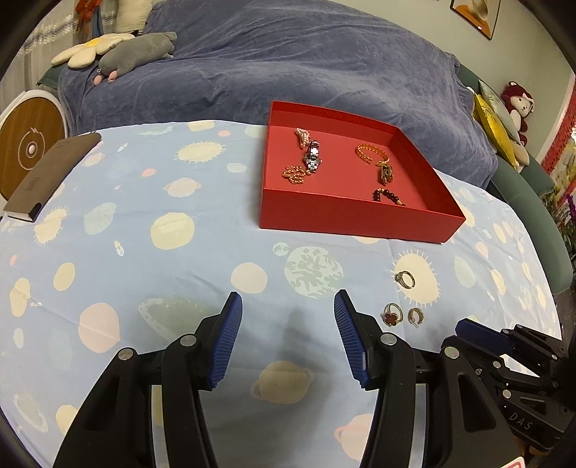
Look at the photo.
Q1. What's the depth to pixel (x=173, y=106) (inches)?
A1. 24.2 in

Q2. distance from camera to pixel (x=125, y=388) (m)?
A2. 0.045 m

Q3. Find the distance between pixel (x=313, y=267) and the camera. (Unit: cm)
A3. 19.5 cm

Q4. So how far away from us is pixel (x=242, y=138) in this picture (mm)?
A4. 309 mm

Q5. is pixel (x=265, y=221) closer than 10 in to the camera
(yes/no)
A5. Yes

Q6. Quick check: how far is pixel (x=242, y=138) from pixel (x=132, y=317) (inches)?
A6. 11.1 in

